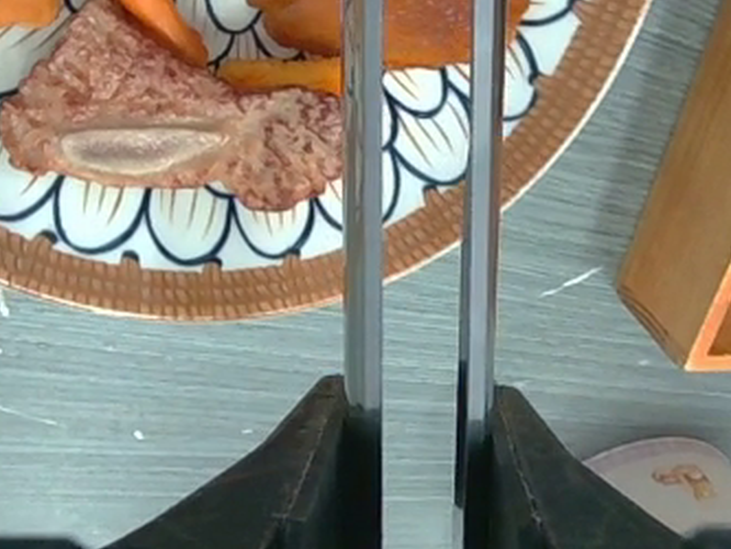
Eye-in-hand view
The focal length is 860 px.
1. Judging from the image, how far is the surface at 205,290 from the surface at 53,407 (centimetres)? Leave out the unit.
8.5
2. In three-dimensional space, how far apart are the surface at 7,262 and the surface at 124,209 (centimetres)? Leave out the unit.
3.1
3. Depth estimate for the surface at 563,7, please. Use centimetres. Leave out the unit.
22.1
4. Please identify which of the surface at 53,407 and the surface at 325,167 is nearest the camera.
surface at 325,167
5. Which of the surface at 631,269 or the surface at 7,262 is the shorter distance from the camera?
surface at 7,262
